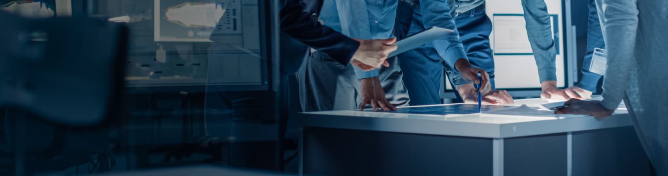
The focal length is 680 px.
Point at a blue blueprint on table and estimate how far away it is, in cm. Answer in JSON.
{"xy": [447, 109], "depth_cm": 337.1}
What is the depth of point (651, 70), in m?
2.840
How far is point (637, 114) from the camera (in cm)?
288.3
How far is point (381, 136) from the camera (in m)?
2.859
